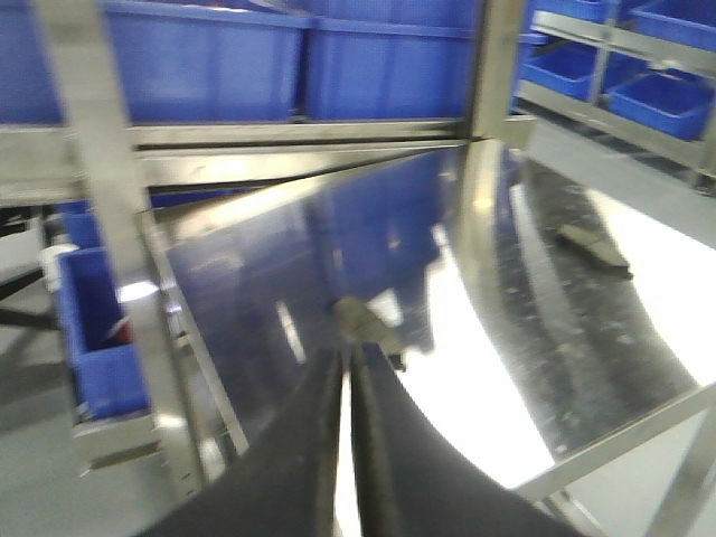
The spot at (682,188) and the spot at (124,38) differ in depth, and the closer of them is the spot at (124,38).
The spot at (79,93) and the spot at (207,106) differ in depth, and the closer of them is the spot at (79,93).
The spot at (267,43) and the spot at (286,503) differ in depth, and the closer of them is the spot at (286,503).
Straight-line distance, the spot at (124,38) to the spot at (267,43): 7.8 inches.
